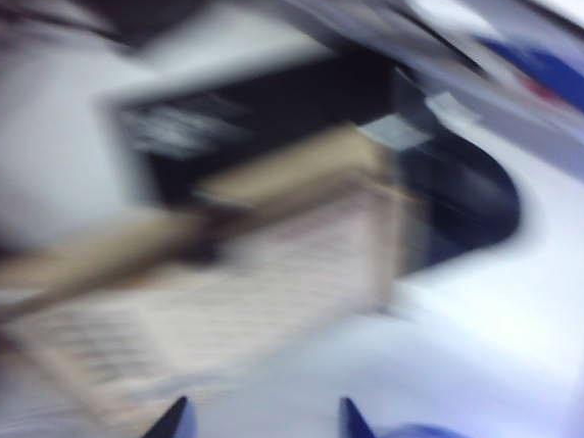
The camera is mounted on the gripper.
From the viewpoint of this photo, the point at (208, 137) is 37 cm away.
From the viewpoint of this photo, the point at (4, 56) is 39 cm away.
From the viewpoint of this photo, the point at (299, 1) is 42 cm away.
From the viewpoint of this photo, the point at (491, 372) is 31 cm away.
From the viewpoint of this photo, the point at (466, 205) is 33 cm away.
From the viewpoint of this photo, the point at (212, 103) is 38 cm away.
